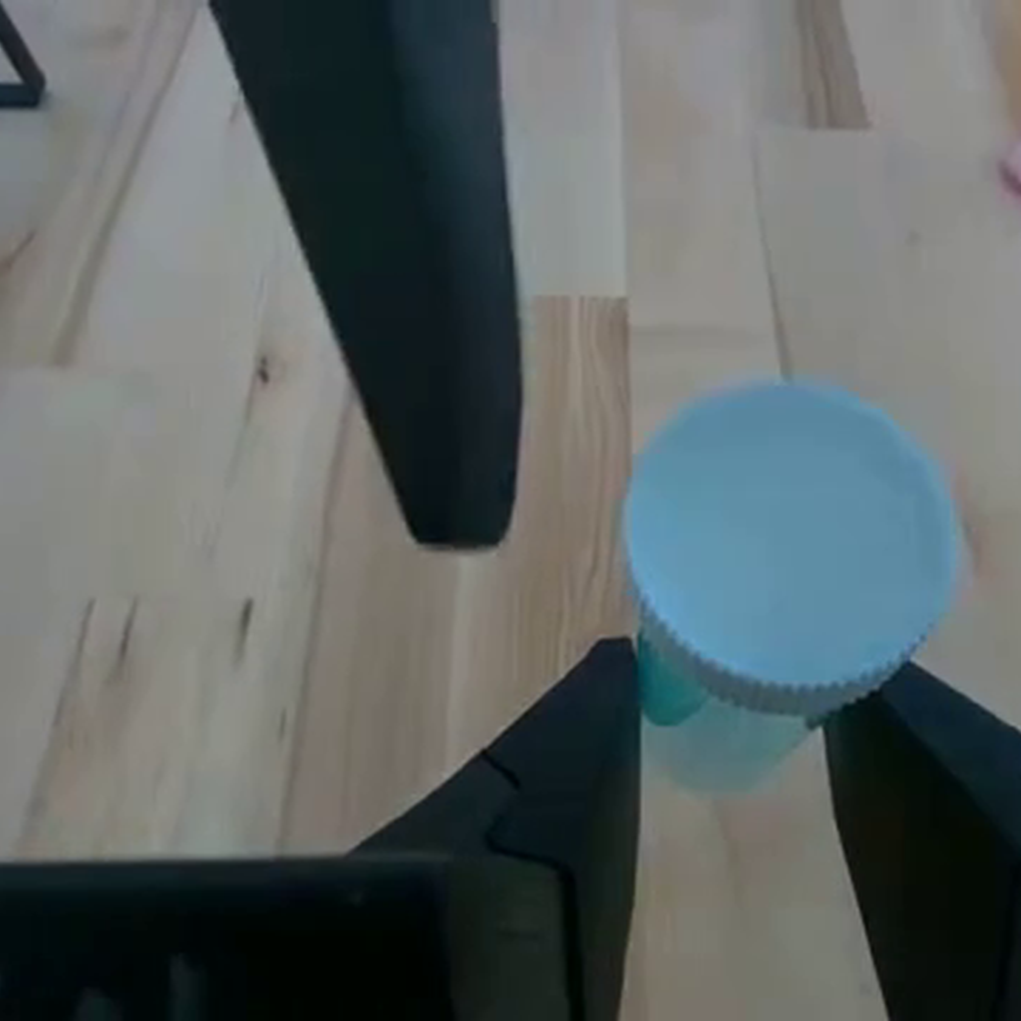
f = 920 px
Input: The white cap at (792, 526): how wide? Answer in meters.
Output: 0.026 metres
Input: Tell me the distance between the camera and the white cap at (792, 526). Answer in meters.
Output: 0.073 metres
